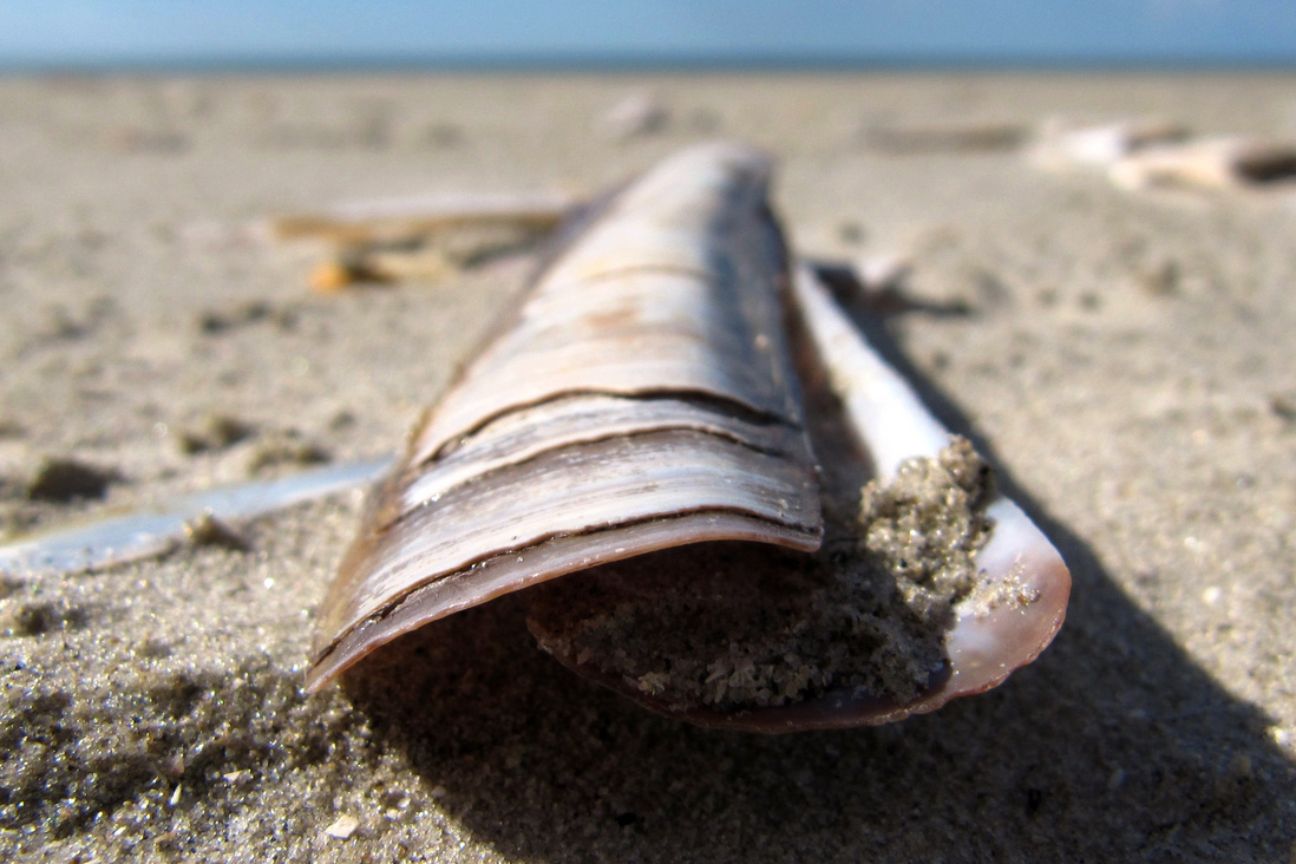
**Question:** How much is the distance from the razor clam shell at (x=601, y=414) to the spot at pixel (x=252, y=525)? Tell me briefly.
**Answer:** Close to 2.3 centimeters.

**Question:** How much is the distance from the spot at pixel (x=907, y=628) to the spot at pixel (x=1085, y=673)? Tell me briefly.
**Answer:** Close to 1.4 centimeters.

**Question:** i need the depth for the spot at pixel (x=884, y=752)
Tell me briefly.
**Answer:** Roughly 6.4 centimeters from the viewpoint.

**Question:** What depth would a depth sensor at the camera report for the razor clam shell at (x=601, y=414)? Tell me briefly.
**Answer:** I'd say 6.6 centimeters.

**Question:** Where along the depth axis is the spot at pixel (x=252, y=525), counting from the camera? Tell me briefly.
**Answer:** 7.7 centimeters, roughly.

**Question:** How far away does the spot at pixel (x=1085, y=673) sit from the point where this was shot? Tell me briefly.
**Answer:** The spot at pixel (x=1085, y=673) sits about 6.9 centimeters away.

